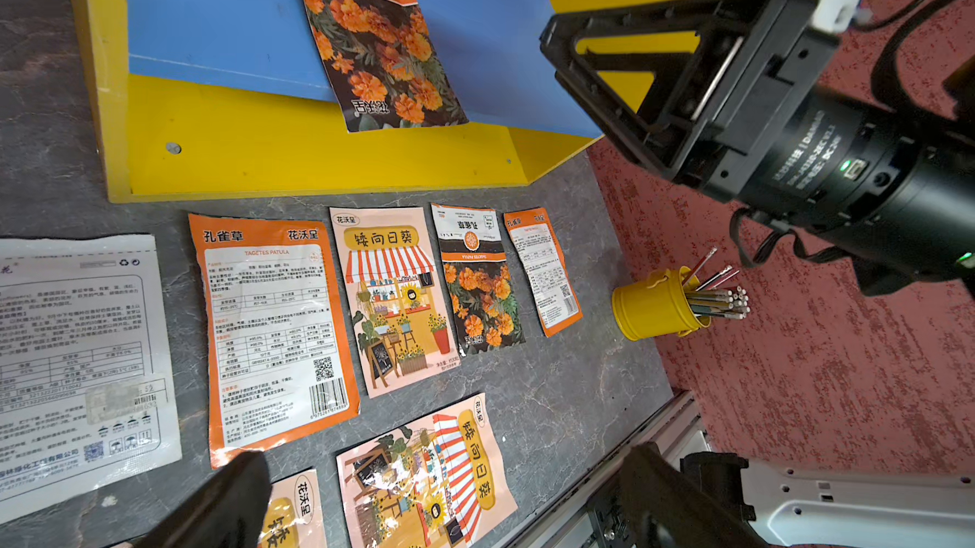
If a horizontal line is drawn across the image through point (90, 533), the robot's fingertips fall above it.
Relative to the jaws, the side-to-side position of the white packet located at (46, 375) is 22.9 centimeters left.
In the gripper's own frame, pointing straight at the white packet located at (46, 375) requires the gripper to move down.
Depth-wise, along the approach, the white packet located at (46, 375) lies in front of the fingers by 9.9 centimeters.
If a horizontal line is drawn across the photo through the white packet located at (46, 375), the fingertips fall below it.
